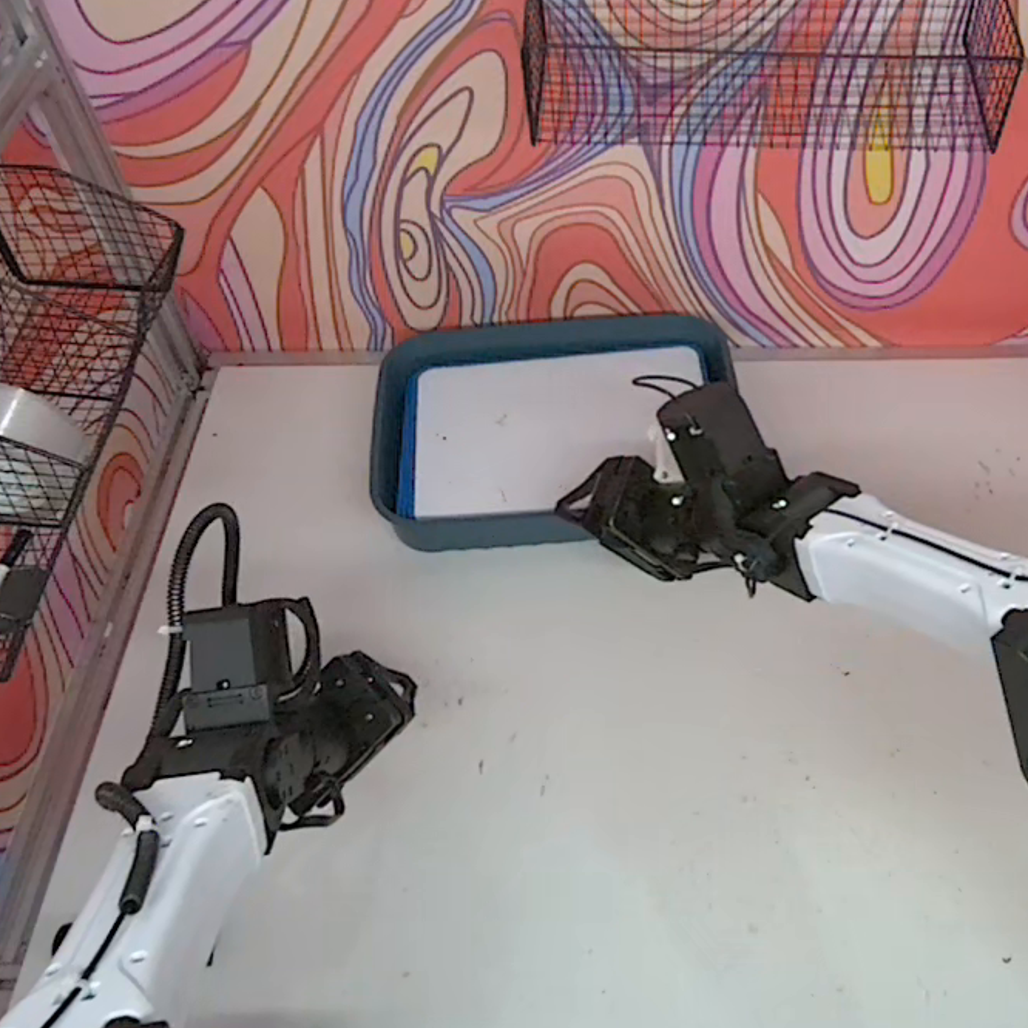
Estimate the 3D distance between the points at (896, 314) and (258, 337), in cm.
69.9
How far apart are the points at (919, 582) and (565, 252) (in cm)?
63.1
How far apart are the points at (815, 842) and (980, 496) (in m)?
0.39
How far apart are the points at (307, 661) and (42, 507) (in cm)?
20.4
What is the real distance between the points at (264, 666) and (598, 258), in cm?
61.1
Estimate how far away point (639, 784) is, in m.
0.92
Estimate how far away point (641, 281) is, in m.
1.20
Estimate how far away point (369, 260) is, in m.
1.17
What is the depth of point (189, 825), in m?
0.56
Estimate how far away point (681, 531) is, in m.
0.85
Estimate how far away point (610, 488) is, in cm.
89.1
